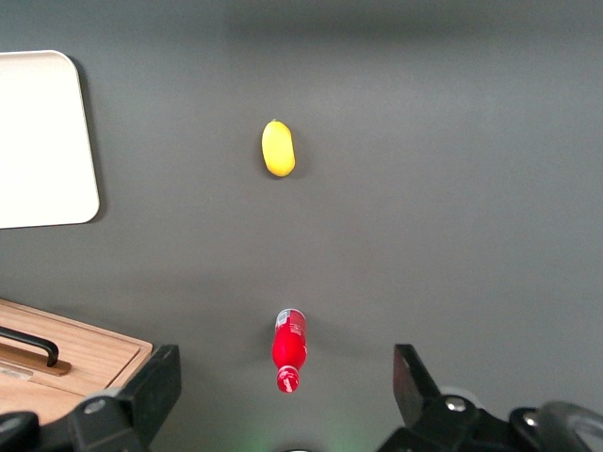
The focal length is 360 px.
How far do the arm's fingertips sit from the upright coke bottle near x=289, y=348?
The distance separating the upright coke bottle near x=289, y=348 from the fingertips is 40.0cm.
